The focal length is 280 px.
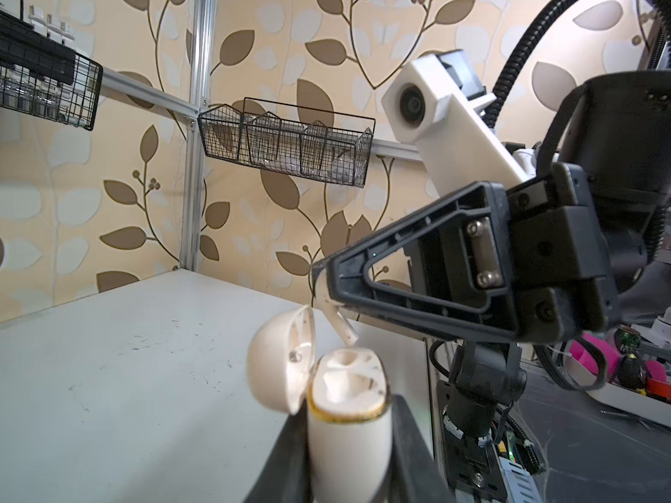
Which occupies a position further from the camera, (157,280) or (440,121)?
(157,280)

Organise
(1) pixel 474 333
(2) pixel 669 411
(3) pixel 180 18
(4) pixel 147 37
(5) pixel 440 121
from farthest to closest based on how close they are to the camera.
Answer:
1. (3) pixel 180 18
2. (4) pixel 147 37
3. (2) pixel 669 411
4. (5) pixel 440 121
5. (1) pixel 474 333

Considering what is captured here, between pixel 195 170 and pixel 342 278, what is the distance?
0.85 m

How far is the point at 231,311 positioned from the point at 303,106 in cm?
50.6

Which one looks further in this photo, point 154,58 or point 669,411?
point 154,58

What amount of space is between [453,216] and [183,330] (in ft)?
1.87

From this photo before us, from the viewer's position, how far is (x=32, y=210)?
0.53m

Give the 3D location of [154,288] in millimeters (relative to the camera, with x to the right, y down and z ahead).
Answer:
(-424, 82, 690)

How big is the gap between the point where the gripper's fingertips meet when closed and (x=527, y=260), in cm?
9.2

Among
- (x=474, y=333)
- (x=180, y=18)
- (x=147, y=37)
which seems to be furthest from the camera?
(x=180, y=18)

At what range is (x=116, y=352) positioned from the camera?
46.6cm

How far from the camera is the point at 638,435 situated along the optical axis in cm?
46.7

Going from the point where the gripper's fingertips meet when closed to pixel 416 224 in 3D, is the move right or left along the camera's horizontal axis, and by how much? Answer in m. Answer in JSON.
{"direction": "right", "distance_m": 0.030}

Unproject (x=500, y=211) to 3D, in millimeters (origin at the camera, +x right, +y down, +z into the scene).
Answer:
(74, -17, 121)

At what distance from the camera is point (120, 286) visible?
707 mm

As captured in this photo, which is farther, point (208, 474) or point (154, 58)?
point (154, 58)

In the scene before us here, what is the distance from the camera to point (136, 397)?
39.1 cm

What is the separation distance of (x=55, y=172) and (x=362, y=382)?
71.8 cm

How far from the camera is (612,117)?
13.9 centimetres

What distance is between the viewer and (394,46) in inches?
25.65

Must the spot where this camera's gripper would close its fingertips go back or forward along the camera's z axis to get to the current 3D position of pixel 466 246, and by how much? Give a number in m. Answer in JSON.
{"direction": "forward", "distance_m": 0.030}

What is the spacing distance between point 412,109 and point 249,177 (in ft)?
2.39

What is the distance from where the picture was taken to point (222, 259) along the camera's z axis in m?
0.88

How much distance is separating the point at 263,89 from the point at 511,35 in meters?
0.59

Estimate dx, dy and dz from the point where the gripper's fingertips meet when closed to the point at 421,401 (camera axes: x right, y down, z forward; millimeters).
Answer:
(143, 189, 376)

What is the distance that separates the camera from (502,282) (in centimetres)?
11.5

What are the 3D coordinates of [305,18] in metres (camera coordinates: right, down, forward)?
(-0.073, -0.538, 0.699)
